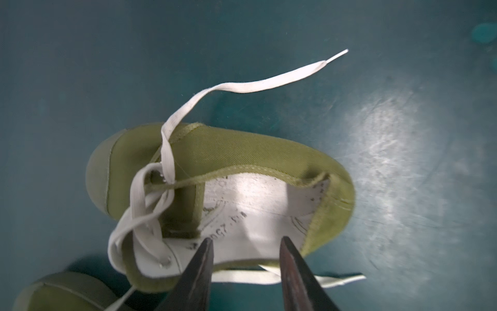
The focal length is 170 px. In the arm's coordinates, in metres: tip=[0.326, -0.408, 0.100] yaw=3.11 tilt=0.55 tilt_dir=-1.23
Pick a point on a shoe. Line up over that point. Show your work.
Shoe: pixel (64, 290)
Where the gripper would land: (260, 215)
Offset right in the picture ≈ -0.230 m
Offset up in the picture ≈ -0.095 m
Picture right, in the arm's axes = (cos(yaw), sin(yaw)) = (cos(3.11), sin(3.11)) = (-1.000, 0.032)
Picture up, in the arm's axes = (-sin(yaw), cos(yaw)) = (-0.032, -1.000)
Move = offset right × picture right + offset up × picture up = -0.230 × (-1.000, 0.032) + (-0.095) × (-0.032, -1.000) = (0.233, 0.088) m
Target = tip + move = (0.326, -0.408) + (0.233, 0.088) = (0.559, -0.320) m
Distance to move = √(0.233² + 0.088²) = 0.249 m
Lined up before the move (within 0.02 m)? 0.249 ≥ 0.02, so no
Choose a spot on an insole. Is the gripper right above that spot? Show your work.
Insole: pixel (256, 210)
Where the gripper would land: (260, 215)
Offset right in the picture ≈ -0.004 m
Offset up in the picture ≈ 0.004 m
Picture right, in the arm's axes = (cos(yaw), sin(yaw)) = (cos(3.11), sin(3.11)) = (-1.000, 0.032)
Picture up, in the arm's axes = (-sin(yaw), cos(yaw)) = (-0.032, -1.000)
Move = offset right × picture right + offset up × picture up = -0.004 × (-1.000, 0.032) + 0.004 × (-0.032, -1.000) = (0.004, -0.004) m
Target = tip + move = (0.326, -0.408) + (0.004, -0.004) = (0.330, -0.412) m
Distance to move = √(0.004² + (-0.004)²) = 0.006 m
Lined up (within 0.02 m)? 0.006 < 0.02, so yes
